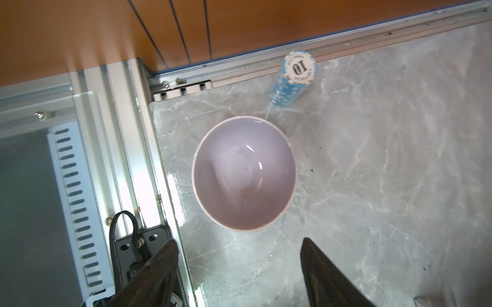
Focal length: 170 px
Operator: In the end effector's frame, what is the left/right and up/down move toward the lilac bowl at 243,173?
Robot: 0.004 m to the right; 0.047 m down.
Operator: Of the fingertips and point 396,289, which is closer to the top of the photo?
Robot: The fingertips.
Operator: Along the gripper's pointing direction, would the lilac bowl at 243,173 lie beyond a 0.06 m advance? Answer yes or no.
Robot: Yes.
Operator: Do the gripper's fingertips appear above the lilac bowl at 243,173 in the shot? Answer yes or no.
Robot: No.
